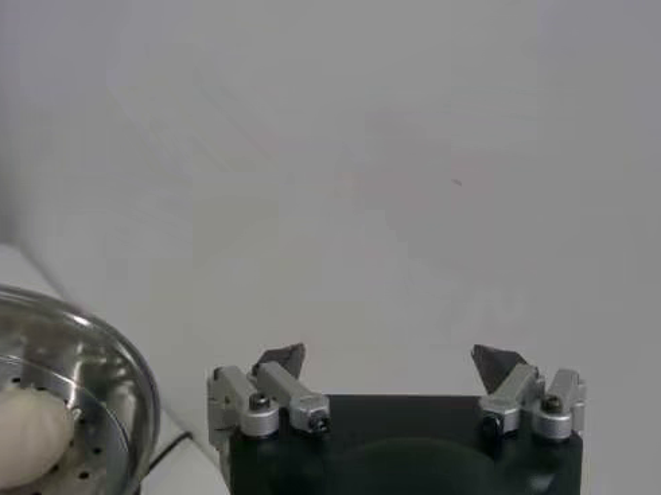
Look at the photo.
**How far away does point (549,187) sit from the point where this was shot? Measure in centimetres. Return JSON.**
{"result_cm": 35}

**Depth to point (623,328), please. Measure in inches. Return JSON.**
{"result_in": 13}

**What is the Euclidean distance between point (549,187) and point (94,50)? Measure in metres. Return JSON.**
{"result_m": 0.68}

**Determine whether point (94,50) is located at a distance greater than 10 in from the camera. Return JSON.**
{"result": true}

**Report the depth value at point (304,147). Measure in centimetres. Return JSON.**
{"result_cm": 48}

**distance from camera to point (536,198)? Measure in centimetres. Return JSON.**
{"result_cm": 36}

